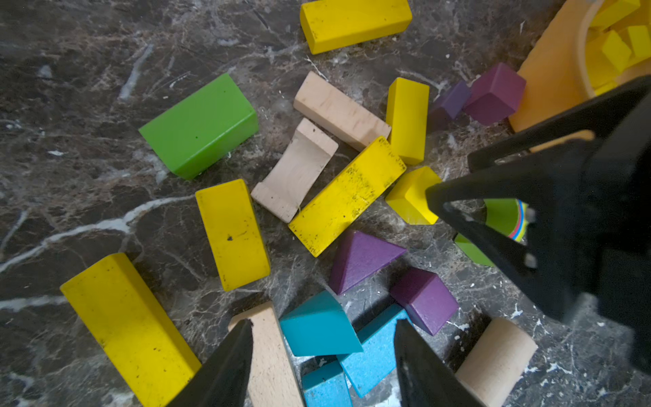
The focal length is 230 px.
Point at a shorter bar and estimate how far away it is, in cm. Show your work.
Pixel: (232, 232)
Edges: (218, 185), (248, 283)
Size in the image = sqrt((248 - 218)**2 + (283 - 185)**2) = 102 px
Real size ~ 5.8 cm
Depth = focal length * real size / size in the image = 230 * 5.8 / 102 = 13.1 cm
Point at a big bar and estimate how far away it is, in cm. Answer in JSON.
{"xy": [126, 324], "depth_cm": 13.2}
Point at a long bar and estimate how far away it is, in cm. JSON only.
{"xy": [347, 195], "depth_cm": 16.0}
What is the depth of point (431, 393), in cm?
6.6
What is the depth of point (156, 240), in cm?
15.2
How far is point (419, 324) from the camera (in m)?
0.17
